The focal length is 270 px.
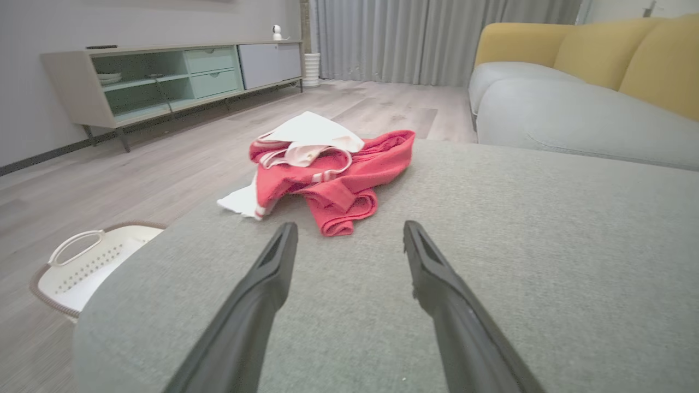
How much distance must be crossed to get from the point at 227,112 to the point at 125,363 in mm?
2331

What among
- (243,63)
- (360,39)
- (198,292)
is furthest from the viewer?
(360,39)

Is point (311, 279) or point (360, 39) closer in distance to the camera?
point (311, 279)

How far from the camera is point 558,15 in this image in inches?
105.94

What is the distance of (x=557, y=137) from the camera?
1.929 feet

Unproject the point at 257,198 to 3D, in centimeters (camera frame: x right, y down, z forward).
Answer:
(-8.9, -1.0, 25.6)

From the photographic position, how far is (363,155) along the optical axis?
0.320 metres

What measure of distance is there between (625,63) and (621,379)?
1.816 metres

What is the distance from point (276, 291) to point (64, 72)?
6.432ft

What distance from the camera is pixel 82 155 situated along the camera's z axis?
4.588 feet

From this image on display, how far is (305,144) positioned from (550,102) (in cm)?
87.2

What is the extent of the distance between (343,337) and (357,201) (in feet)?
0.443

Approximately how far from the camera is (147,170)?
4.046 ft

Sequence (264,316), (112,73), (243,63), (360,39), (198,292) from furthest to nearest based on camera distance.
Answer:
(360,39) > (243,63) > (112,73) > (198,292) > (264,316)

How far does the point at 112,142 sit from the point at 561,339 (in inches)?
85.02

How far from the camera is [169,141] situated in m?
1.573

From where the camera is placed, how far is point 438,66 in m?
3.336

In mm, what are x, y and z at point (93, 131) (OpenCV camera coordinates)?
(-1522, -461, 1513)

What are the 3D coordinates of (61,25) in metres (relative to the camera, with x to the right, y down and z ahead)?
(-1.493, -0.953, 1.262)

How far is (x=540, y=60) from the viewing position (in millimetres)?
2231

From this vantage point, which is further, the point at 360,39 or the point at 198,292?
the point at 360,39

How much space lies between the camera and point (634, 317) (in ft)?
0.543

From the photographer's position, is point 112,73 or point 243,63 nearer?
point 112,73
